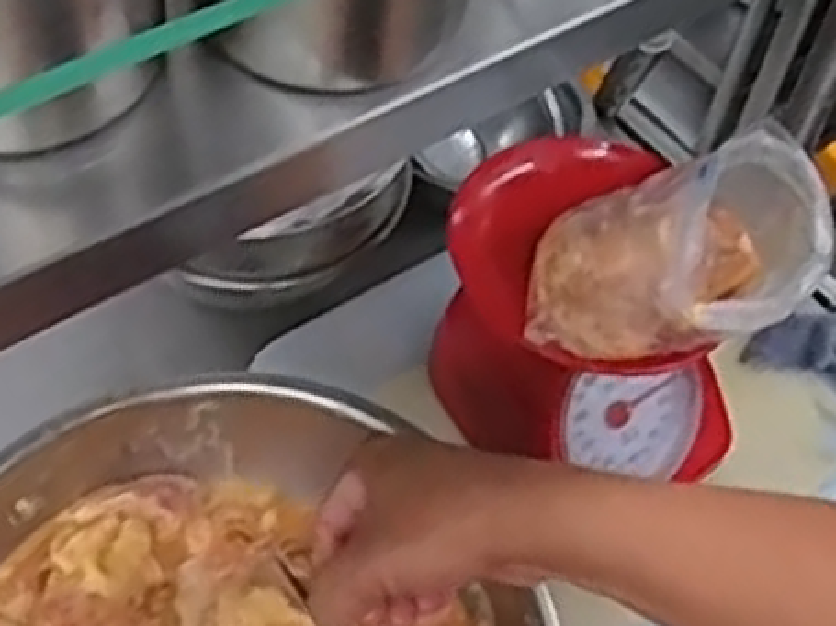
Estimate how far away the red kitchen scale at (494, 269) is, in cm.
73.8
